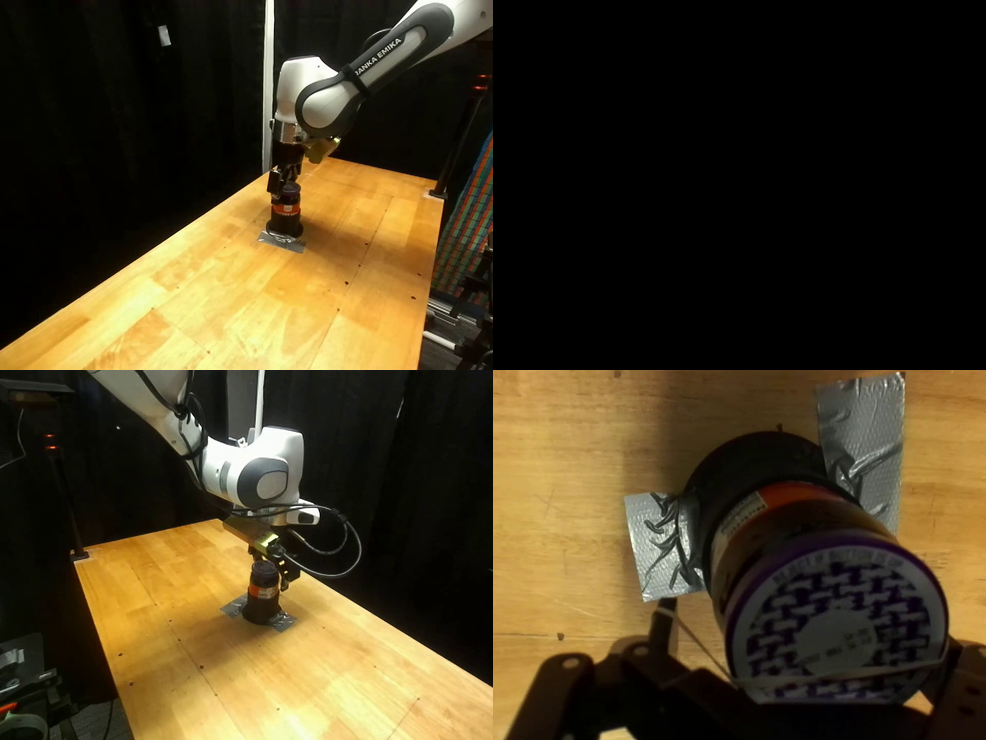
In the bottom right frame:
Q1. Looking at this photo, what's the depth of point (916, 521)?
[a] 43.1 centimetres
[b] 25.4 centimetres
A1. [b]

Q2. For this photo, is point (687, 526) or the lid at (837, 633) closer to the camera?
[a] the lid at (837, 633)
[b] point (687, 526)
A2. [a]

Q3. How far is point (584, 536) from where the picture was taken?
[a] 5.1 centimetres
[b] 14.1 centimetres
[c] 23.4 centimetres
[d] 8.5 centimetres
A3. [c]

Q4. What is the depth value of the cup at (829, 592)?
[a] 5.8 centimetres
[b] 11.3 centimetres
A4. [b]

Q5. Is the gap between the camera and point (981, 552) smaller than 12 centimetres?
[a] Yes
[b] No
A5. [b]

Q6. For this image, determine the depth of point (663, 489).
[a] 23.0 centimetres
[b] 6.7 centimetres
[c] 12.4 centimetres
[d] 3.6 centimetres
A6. [a]

